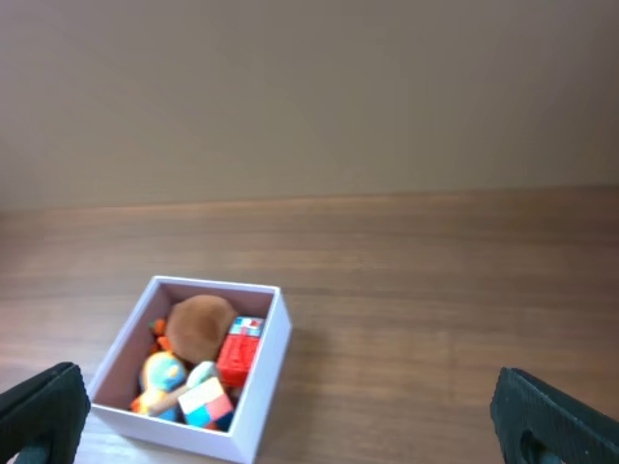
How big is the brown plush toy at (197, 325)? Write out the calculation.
Actual size ≈ 8.8 cm
Edge pixels: (182, 358), (212, 295)
Size in the image = √((212 − 182)² + (358 − 295)²) = 70 px
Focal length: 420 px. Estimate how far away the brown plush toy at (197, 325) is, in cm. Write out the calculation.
Distance from the camera = focal length × actual size ÷ size in the image = 420 × 8.8 ÷ 70 = 52.8 cm
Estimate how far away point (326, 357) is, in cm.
55.7
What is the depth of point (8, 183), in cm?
92.1
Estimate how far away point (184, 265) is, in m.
0.735
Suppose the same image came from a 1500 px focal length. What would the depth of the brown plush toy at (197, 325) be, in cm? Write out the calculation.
Distance from the camera = focal length × actual size ÷ size in the image = 1500 × 8.8 ÷ 70 = 188.6 cm
